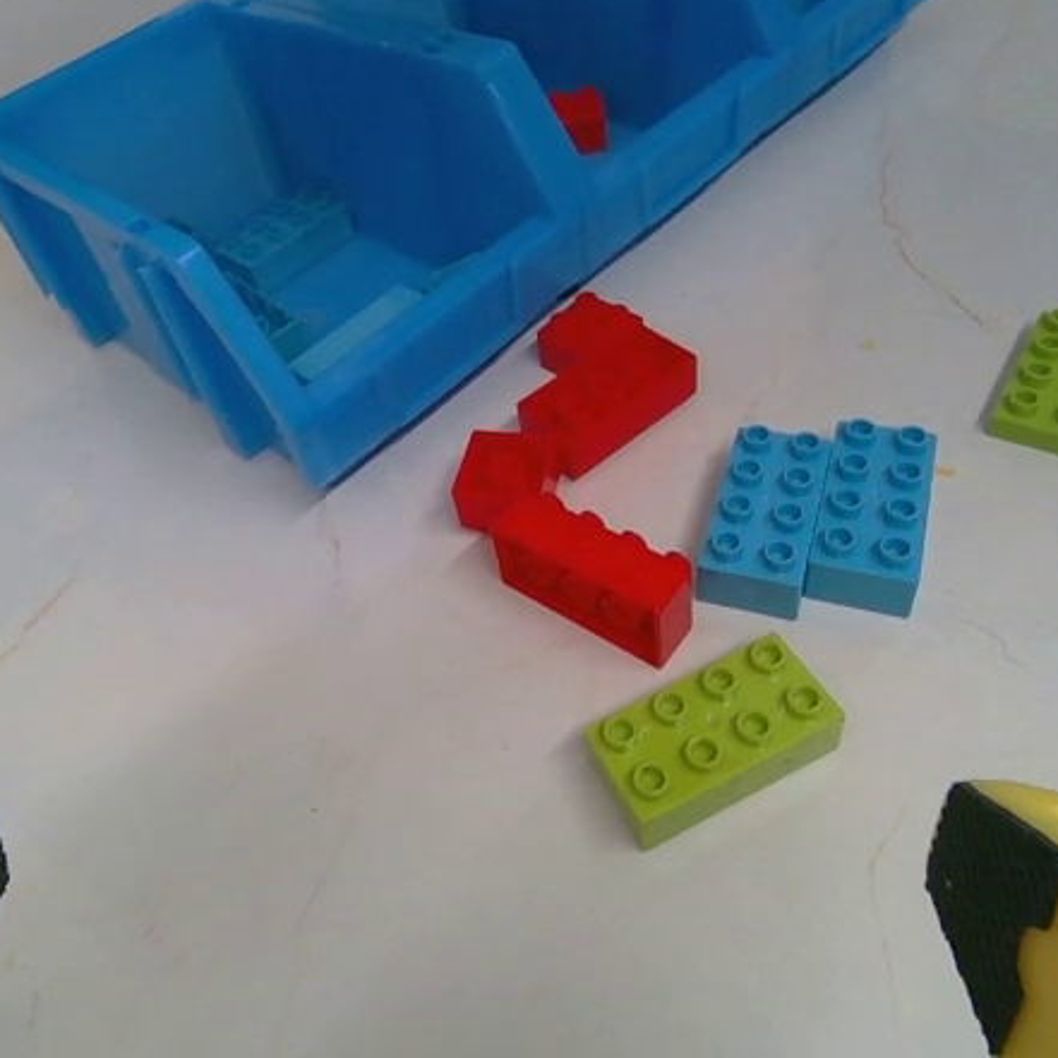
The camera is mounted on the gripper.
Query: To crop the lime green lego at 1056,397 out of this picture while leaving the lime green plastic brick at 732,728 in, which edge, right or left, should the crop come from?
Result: right
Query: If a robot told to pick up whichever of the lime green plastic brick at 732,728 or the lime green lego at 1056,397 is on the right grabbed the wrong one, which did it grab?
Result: the lime green plastic brick
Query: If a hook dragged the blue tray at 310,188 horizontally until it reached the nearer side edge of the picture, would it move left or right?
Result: left
